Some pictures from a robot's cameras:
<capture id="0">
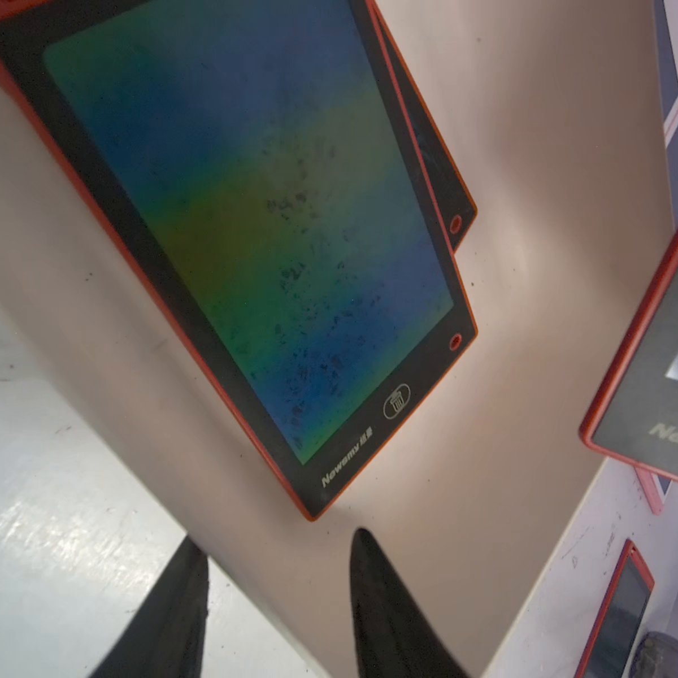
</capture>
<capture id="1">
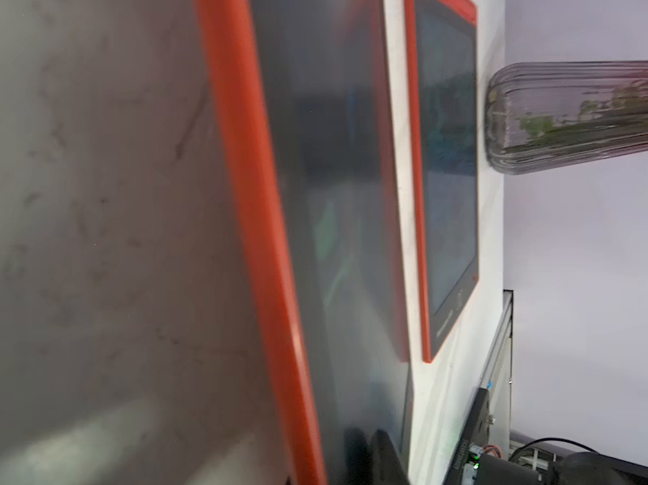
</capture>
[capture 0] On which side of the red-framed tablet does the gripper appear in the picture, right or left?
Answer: Right
